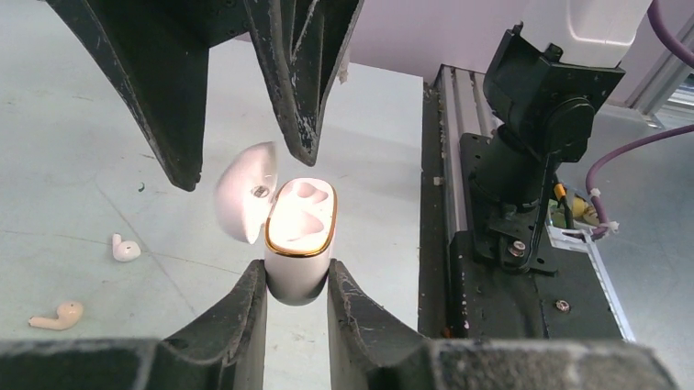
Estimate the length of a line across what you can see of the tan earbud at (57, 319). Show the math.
Actual size ≈ 2.9 cm
Endpoints: (39, 328), (83, 307)
Size in pixels = sqrt((83 - 39)^2 + (328 - 307)^2) = 49 px
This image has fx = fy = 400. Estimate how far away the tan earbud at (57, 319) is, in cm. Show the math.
Distance = focal length * actual size / size in pixels = 400 * 2.9 / 49 = 23.7 cm
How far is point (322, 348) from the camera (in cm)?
26.3
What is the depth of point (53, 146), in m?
0.380
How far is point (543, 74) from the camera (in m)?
0.276
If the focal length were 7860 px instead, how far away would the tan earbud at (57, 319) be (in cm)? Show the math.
Distance = focal length * actual size / size in pixels = 7860 * 2.9 / 49 = 465.2 cm
